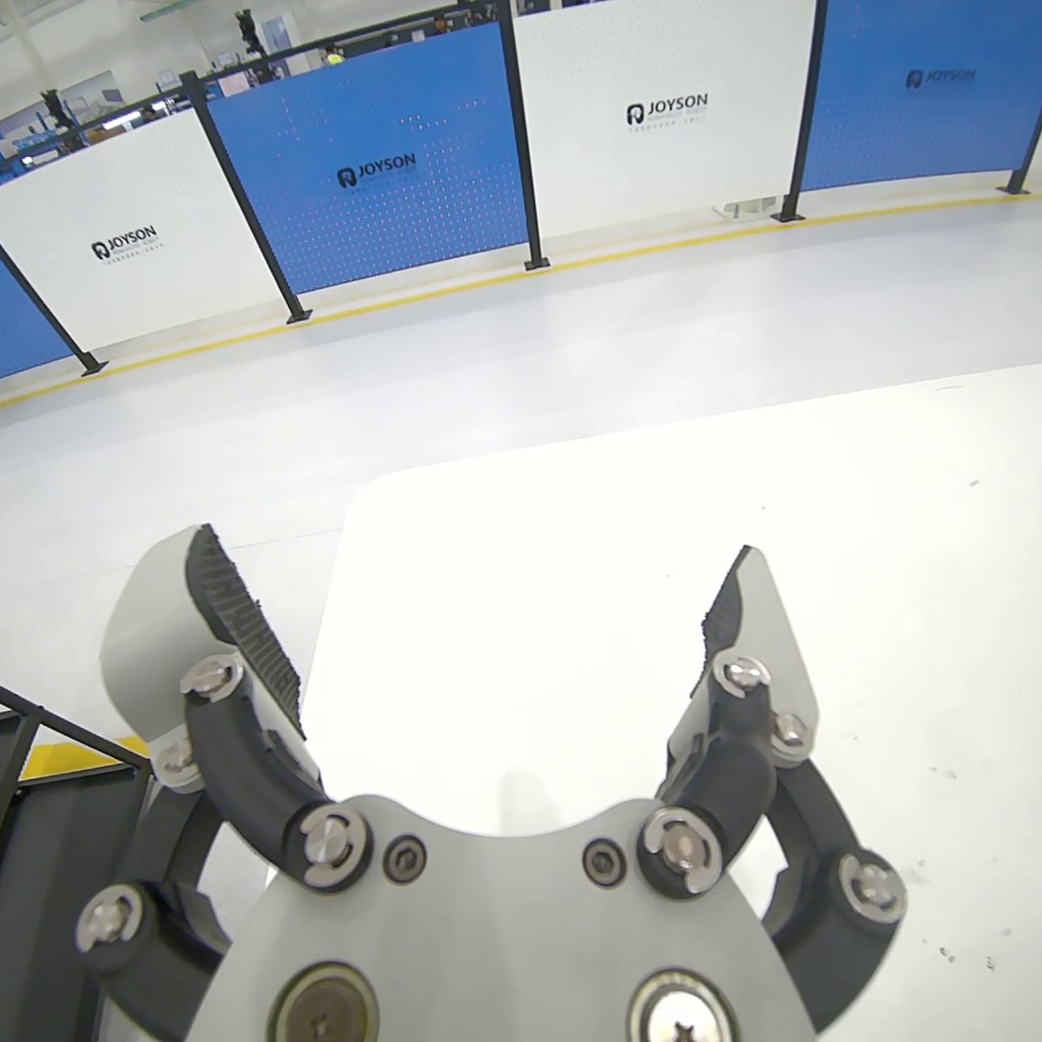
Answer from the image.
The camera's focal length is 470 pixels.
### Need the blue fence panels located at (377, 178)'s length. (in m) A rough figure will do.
1.4

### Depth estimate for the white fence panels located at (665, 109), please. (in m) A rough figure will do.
2.1

